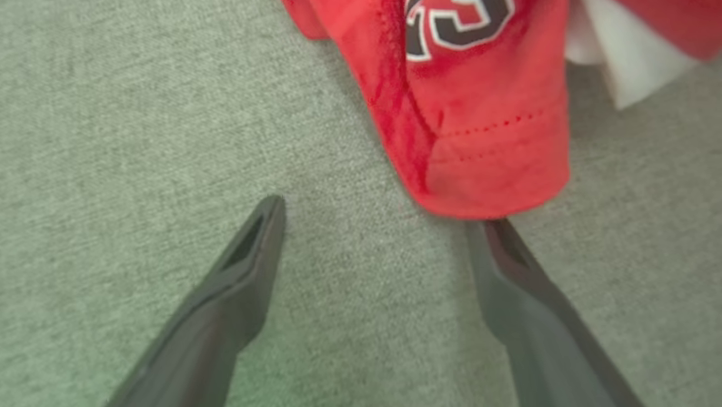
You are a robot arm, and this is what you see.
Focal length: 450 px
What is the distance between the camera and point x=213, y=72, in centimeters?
Around 11.8 cm.
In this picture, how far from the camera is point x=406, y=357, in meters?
Approximately 0.097 m.
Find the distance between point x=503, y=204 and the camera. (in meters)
I'd say 0.093 m.
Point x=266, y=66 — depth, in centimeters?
11.8 cm or so.
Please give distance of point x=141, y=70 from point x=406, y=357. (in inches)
The distance is about 4.0 in.
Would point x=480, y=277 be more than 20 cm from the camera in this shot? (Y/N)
N
